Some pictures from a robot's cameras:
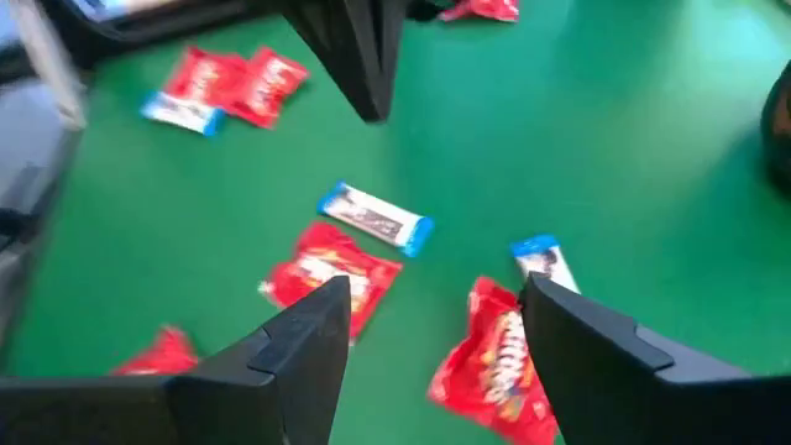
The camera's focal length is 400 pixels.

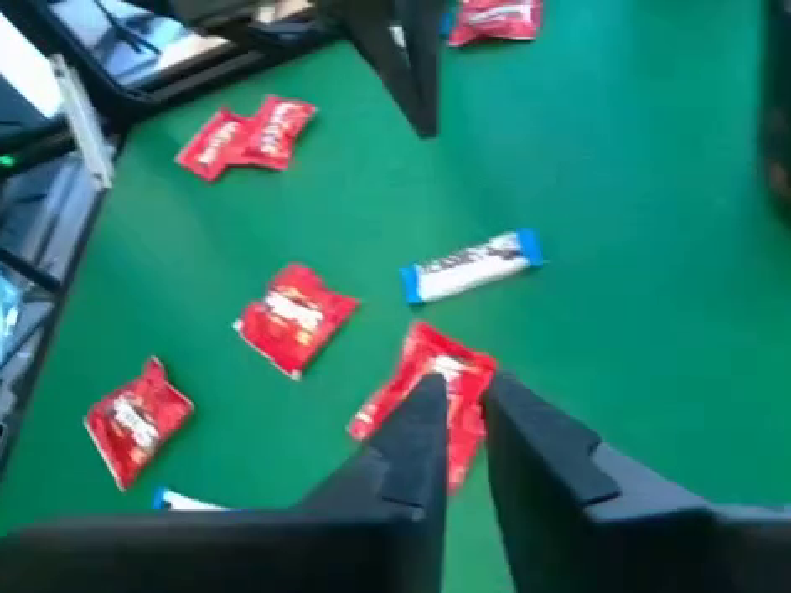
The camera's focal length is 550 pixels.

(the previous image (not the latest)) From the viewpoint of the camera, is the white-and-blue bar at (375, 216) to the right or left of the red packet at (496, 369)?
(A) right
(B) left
(B) left
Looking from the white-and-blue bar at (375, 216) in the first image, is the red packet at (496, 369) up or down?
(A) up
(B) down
(B) down
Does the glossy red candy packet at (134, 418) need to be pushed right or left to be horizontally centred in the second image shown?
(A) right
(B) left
(A) right
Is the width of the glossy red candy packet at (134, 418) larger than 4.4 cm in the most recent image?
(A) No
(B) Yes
(B) Yes
